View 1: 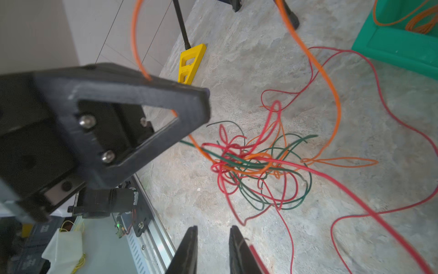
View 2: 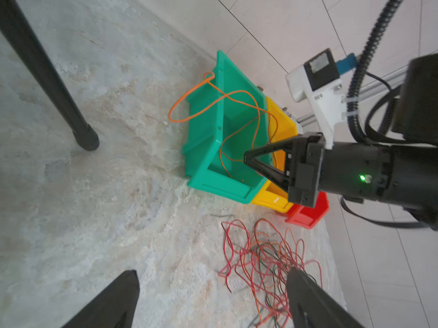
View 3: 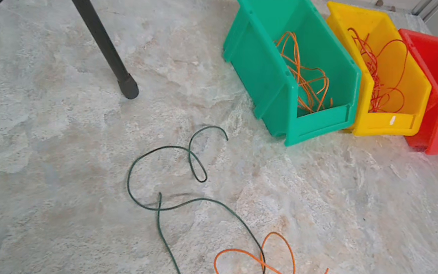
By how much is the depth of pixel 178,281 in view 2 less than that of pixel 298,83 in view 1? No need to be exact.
6 cm.

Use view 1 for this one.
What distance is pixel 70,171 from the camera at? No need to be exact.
~10 cm.

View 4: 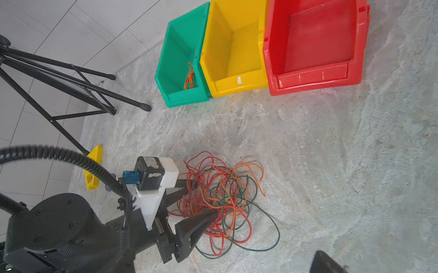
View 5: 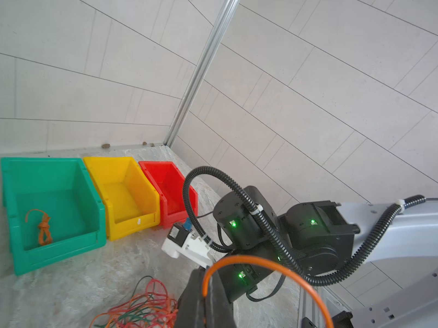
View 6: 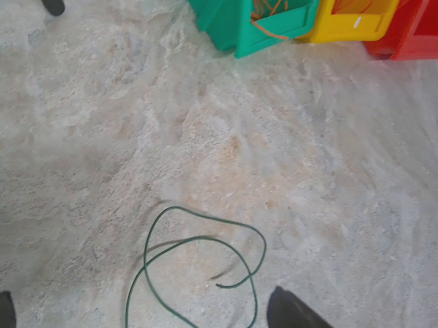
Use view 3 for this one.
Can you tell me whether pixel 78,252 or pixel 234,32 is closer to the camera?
Pixel 78,252.

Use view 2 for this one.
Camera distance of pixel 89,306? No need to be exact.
~6 cm.

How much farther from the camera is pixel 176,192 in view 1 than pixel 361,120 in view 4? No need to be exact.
12 cm.

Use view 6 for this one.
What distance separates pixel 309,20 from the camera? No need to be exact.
~34 cm.

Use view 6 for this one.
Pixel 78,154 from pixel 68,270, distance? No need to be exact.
~8 cm.

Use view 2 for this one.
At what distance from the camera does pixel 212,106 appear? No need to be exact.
~25 cm.

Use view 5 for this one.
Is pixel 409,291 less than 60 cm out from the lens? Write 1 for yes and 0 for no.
1

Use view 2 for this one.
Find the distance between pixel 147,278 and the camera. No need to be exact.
~19 cm.

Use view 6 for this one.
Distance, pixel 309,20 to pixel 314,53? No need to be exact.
~6 cm.

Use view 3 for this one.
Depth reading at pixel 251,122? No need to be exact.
~42 cm.

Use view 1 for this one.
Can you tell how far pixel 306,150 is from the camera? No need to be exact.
~24 cm.

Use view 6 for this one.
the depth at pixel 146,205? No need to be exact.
~23 cm.

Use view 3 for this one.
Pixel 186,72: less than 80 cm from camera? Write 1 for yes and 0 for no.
1

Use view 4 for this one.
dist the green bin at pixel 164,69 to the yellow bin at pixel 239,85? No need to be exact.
~19 cm.

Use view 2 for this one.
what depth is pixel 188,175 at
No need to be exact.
~26 cm.

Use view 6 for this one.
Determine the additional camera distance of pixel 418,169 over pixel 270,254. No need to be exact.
~14 cm.

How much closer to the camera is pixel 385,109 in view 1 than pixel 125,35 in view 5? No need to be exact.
25 cm.

